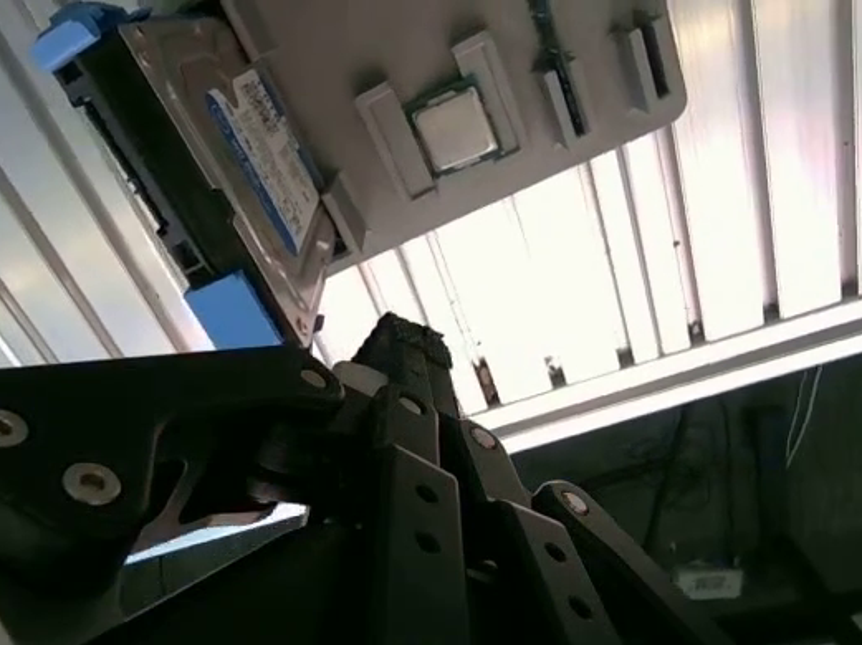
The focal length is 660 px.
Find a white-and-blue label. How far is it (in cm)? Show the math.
Position in the image: (253, 124)
Edge pixels: (232, 86), (309, 225)
Size in pixels = √((309 − 232)² + (225 − 86)²) = 159 px
Real size ≈ 5.7 cm
Distance from the camera = focal length × real size ÷ size in pixels = 660 × 5.7 ÷ 159 = 23.7 cm
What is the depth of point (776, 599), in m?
1.586
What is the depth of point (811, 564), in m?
1.533
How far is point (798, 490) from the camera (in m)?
1.419
